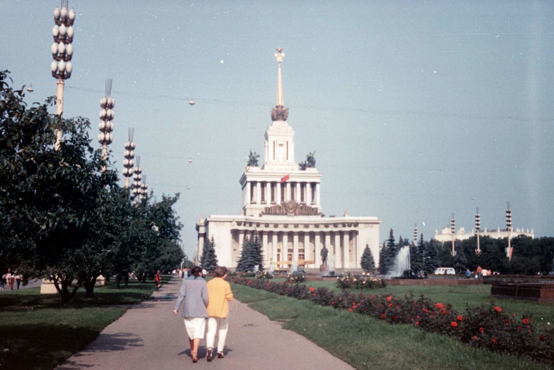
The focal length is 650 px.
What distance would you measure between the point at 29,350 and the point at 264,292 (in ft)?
81.3

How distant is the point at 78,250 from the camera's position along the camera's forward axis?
24.0 m

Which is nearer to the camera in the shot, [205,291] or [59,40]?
[205,291]

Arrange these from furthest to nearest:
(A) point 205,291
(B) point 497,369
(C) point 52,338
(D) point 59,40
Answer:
(D) point 59,40, (C) point 52,338, (A) point 205,291, (B) point 497,369

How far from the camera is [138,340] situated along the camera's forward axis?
582 inches

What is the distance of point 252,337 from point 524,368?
23.9ft

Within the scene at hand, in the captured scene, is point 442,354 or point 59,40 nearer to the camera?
point 442,354

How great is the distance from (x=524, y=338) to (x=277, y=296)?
2175 cm

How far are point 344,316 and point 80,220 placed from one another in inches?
339

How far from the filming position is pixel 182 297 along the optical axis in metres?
12.2

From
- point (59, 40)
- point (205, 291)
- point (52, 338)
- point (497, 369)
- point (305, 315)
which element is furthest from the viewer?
point (59, 40)

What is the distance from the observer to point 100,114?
34.1 meters

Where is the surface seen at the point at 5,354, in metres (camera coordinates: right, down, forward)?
(-4.95, 3.10, 11.75)

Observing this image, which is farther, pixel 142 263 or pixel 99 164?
pixel 142 263

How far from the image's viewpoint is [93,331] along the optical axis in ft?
54.6

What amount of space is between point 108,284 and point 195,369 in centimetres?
4957

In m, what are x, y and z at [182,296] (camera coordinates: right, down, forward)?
(-1.78, 2.10, 12.16)

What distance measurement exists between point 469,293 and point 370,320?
1271 centimetres

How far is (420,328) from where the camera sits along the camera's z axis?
14083 millimetres

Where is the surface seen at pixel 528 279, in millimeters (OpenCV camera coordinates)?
(18475, 6942, 47668)

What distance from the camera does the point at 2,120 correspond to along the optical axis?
36.2 ft

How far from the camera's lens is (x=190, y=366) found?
10782 millimetres

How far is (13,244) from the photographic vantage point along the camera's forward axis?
11493 mm
